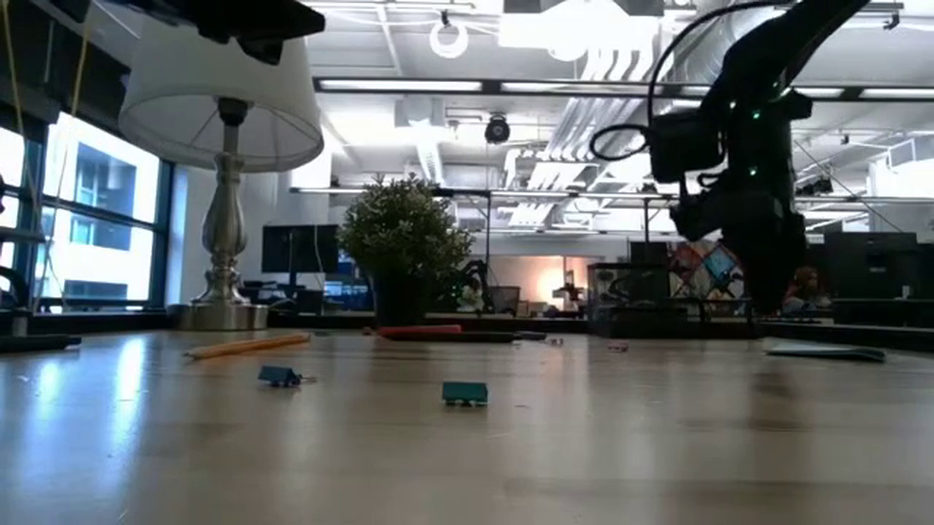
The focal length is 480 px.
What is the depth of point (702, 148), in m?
0.498
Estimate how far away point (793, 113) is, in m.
0.476
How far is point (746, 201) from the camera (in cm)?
40.6
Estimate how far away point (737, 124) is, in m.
0.485
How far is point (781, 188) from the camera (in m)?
0.456
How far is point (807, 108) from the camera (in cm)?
46.7
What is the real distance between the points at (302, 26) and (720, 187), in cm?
42.0
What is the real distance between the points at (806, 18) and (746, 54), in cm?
6.4
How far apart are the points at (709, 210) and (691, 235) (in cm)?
10.7
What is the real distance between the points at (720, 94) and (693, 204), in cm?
11.5
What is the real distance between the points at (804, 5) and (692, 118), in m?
0.137
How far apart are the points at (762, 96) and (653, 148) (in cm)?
11.4
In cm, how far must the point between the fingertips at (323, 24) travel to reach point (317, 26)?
0.7
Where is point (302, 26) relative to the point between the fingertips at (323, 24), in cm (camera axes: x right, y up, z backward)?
-1.4, -0.5, 0.6
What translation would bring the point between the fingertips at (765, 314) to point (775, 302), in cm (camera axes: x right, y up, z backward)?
1.4, 1.1, -0.7
